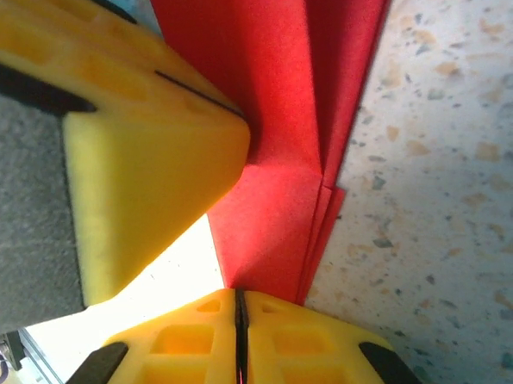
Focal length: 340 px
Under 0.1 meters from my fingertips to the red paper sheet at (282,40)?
yes

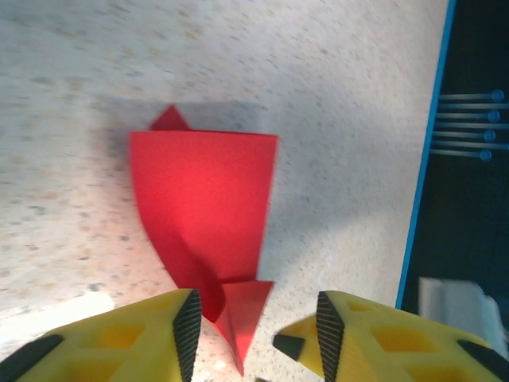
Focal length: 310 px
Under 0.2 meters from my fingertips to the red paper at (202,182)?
yes

